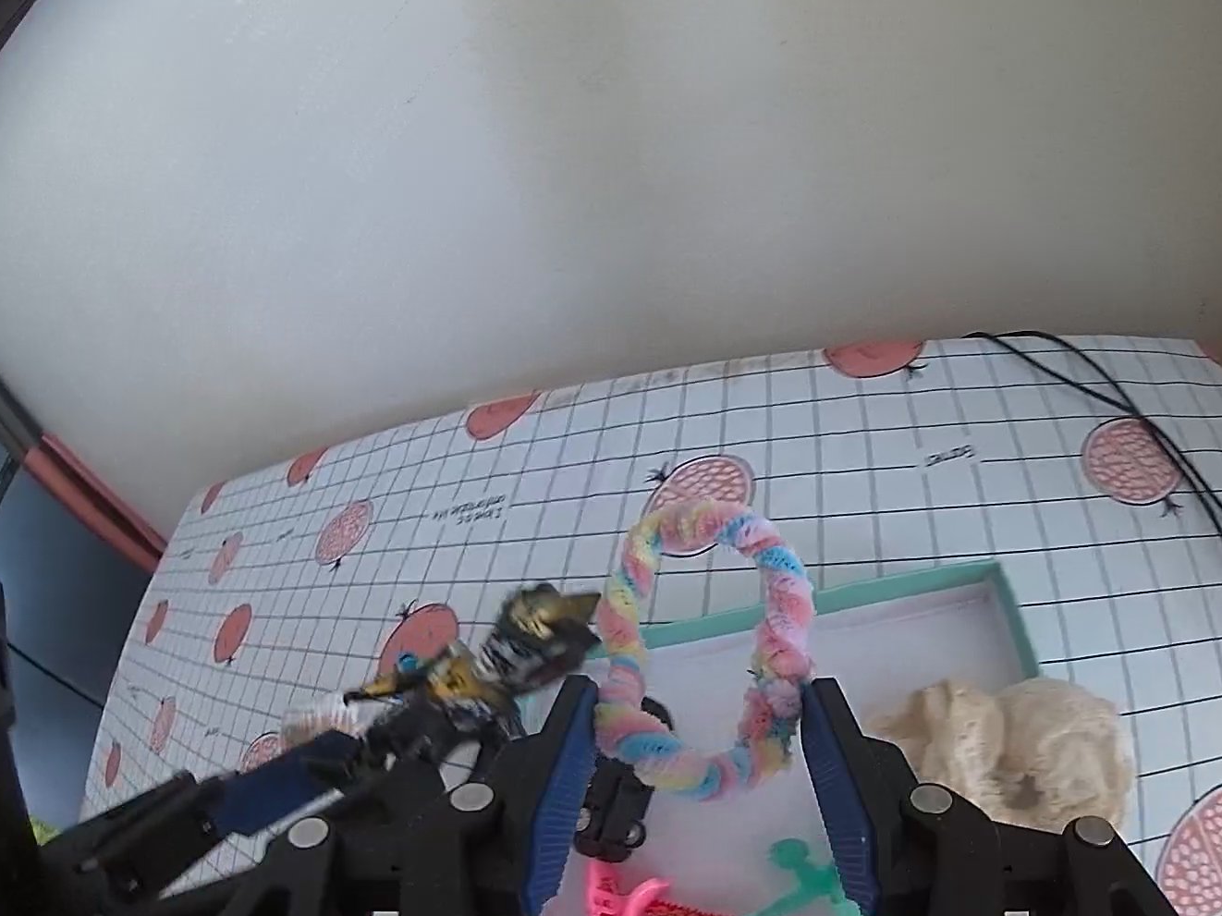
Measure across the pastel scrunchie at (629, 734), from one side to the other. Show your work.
Physical size: about 4.8 cm
Edges: (604, 646), (807, 652)
Apparent size = sqrt((807 - 604)^2 + (652 - 646)^2) = 203 px
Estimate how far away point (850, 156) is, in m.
0.29
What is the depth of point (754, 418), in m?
0.35
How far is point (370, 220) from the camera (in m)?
0.36
